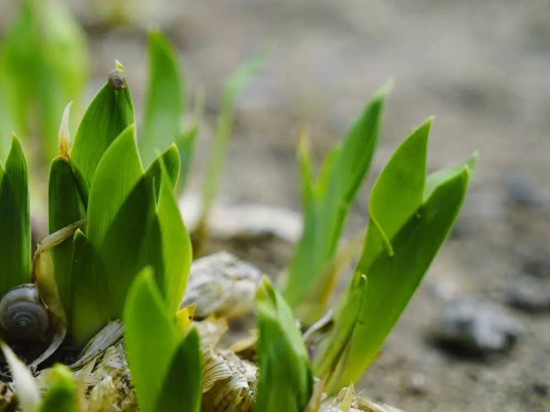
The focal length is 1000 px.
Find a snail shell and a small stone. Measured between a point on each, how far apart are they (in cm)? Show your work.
Snail shell: pixel (23, 313), depth ≈ 25.3 cm
Small stone: pixel (476, 329), depth ≈ 32.5 cm
Difference across the image ≈ 13.5 cm
Depth difference = 32.5 - 25.3 = 7.2 cm
Distance = √(difference across the image² + depth difference²) = √(13.5² + 7.2²) = 15.3 cm
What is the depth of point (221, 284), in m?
0.282
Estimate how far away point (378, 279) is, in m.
0.255
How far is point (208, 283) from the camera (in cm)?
28.0
